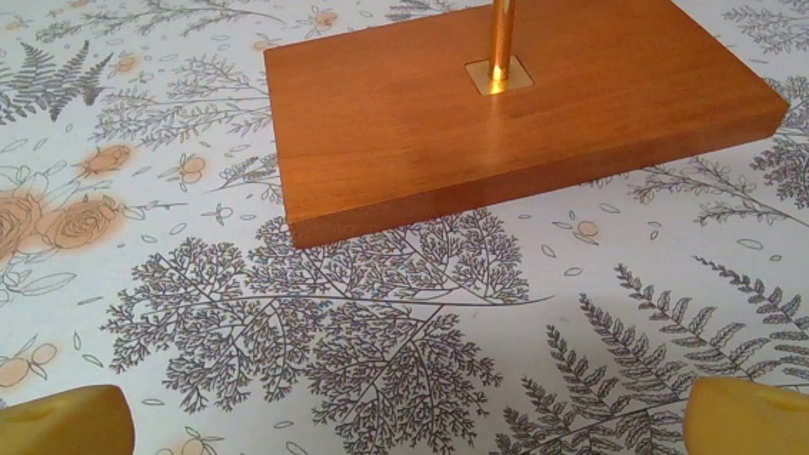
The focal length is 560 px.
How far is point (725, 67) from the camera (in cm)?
24.9
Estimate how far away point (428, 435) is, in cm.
17.0
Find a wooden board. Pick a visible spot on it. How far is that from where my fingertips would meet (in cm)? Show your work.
Where the fingertips would meet: pixel (408, 409), depth ≈ 9.3 cm
Wooden board: pixel (389, 136), depth ≈ 23.5 cm
Forward = object depth - fingertip depth = 23.5 - 9.3 = 14.2 cm
Right of the fingertips ≈ -0.6 cm
Down from the fingertips ≈ -6.1 cm
Total distance = √(forward² + right² + down²) = √(14.2² + (-0.6)² + (-6.1)²) = 15.5 cm
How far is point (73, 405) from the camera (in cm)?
8.1
